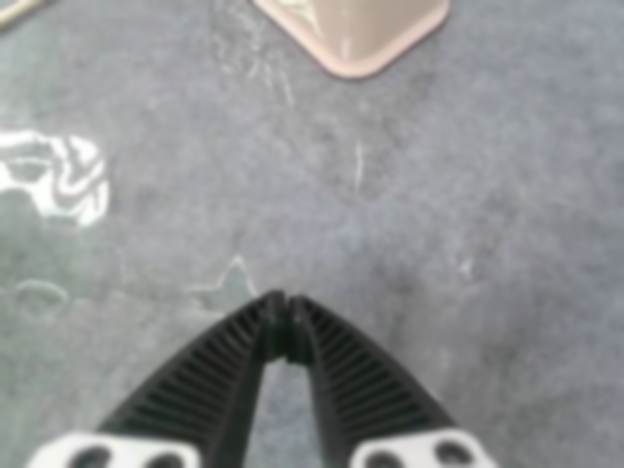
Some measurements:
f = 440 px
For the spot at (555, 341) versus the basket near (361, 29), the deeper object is the basket near (361, 29).
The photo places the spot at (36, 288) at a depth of 19.0 centimetres.
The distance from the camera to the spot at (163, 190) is 19.9 centimetres.
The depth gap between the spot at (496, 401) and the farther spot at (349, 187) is 3.6 centimetres.
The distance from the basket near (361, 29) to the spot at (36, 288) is 18.1 centimetres.
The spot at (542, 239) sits 16.9 centimetres from the camera.
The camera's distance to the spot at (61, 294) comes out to 18.7 centimetres.
